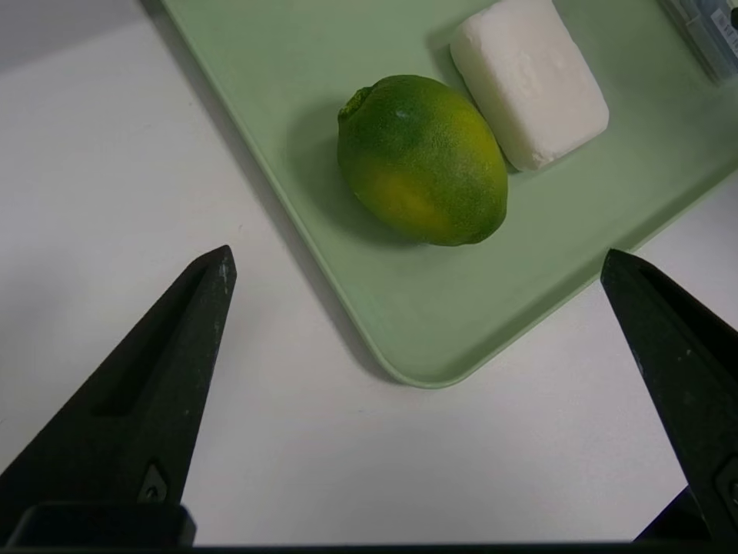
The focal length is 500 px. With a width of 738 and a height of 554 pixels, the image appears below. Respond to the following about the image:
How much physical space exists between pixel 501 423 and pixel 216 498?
146mm

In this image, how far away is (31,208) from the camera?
0.706ft

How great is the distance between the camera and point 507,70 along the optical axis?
0.25 m

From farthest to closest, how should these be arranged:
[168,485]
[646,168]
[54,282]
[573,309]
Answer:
[646,168]
[573,309]
[54,282]
[168,485]

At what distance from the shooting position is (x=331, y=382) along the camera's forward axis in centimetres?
24.0

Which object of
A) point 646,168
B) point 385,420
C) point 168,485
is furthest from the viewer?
point 646,168

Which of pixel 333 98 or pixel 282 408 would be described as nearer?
pixel 282 408

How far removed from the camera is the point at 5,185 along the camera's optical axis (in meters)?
0.21

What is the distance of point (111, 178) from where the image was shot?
0.738ft

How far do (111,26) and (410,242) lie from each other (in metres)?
0.17

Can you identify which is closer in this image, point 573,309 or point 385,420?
point 385,420

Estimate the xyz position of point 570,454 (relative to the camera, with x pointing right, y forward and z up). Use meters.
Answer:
(0.111, 0.270, -0.098)

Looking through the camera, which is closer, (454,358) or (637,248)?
(454,358)

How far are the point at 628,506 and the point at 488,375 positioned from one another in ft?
0.38

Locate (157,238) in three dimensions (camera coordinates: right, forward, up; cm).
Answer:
(-9.6, 22.7, 1.7)

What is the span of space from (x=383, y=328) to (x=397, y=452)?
0.202 ft

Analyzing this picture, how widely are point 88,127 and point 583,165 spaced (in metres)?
0.26

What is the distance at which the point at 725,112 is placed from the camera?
1.067ft

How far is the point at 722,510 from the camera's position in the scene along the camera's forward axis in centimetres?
8.1

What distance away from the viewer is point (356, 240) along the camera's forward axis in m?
0.25

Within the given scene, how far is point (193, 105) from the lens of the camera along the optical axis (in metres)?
0.24

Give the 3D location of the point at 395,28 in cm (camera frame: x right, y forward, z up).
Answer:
(1.5, 26.7, 13.4)

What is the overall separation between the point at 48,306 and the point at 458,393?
194 millimetres
